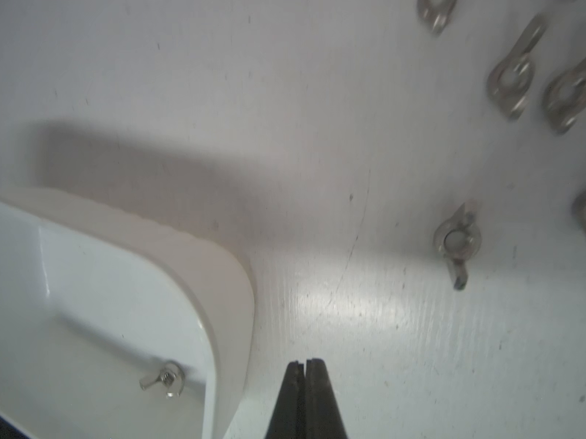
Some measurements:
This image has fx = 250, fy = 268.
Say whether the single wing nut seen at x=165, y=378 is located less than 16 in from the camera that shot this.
yes
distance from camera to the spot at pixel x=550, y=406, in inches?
Roughly 4.9 in from the viewpoint.
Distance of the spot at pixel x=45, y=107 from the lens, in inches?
It's 7.2 in away.
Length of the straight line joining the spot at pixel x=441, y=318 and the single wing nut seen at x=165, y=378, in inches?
roughly 8.0 in
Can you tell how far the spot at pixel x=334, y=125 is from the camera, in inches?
I'd estimate 5.0 in.
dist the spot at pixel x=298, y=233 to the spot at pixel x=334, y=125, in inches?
Close to 2.2 in.
